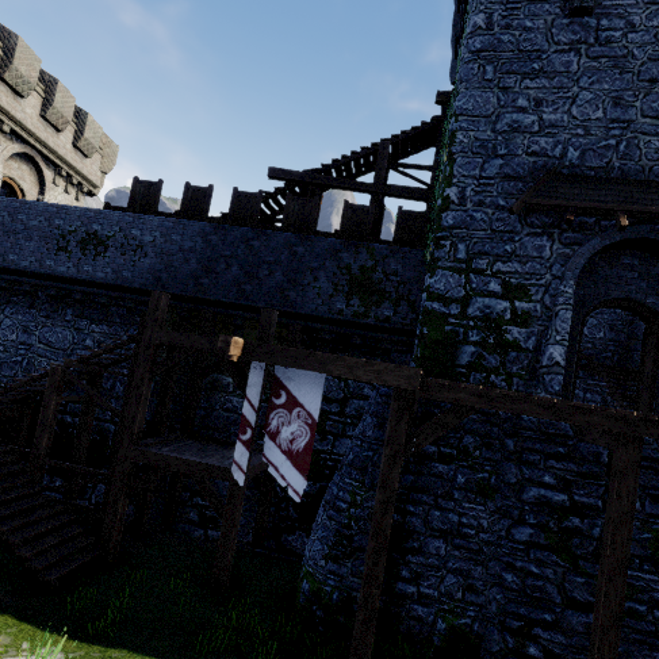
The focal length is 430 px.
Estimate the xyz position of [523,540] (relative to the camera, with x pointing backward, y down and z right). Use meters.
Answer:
(-9.23, 4.62, 4.24)

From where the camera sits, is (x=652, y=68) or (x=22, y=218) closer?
(x=652, y=68)

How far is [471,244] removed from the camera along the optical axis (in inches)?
442

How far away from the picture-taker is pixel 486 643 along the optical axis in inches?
349

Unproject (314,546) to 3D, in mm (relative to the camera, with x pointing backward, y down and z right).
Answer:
(-9997, 5083, -331)

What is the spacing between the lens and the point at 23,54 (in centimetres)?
1776

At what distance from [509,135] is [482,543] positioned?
33.1 ft

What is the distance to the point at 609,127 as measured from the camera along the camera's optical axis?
1082 cm

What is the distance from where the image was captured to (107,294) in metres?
15.2

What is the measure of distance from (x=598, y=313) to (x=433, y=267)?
1029 centimetres

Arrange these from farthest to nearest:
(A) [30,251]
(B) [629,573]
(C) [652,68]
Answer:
(A) [30,251]
(C) [652,68]
(B) [629,573]

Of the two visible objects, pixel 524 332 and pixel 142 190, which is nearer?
pixel 524 332

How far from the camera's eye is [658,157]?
10.5 meters

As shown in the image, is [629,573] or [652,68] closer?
[629,573]

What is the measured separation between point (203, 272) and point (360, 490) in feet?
29.1

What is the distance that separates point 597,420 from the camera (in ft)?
24.4

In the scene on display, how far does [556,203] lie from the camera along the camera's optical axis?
400 inches

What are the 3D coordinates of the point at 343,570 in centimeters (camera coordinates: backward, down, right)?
(-940, 533, 32)

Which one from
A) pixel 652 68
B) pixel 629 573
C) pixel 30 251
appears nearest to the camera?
pixel 629 573

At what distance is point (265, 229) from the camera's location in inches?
612

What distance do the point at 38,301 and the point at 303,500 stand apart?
11953 mm

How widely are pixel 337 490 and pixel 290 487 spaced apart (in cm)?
177

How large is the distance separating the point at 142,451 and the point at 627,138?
47.1 ft
